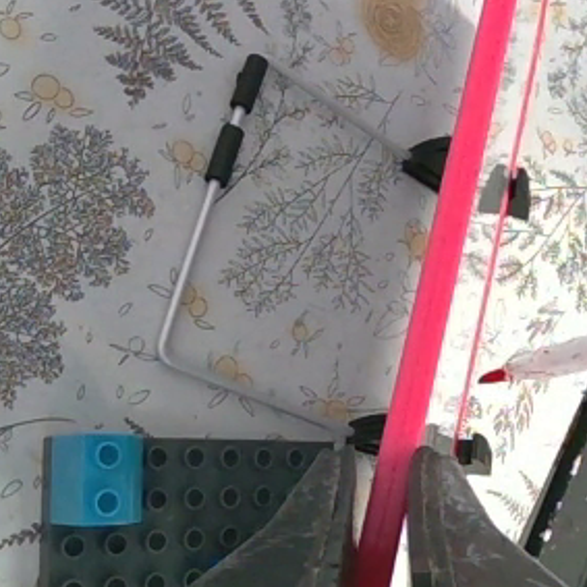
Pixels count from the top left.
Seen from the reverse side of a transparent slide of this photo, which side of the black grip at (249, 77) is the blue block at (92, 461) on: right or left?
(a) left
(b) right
b
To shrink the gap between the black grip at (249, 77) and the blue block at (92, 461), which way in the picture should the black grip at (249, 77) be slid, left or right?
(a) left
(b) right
a
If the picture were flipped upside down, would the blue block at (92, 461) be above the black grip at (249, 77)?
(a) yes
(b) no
a
